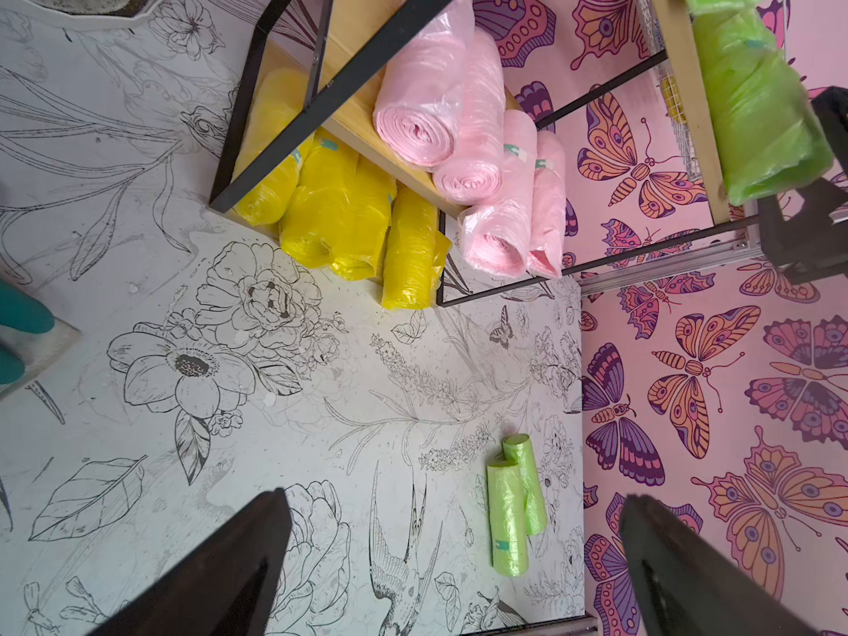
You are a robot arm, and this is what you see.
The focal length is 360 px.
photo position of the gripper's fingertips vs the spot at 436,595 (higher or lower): Higher.
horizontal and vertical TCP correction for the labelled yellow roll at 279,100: Left by 161 mm, then up by 102 mm.
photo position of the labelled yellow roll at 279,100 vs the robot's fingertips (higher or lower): Higher.
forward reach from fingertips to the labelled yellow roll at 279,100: 305 mm.
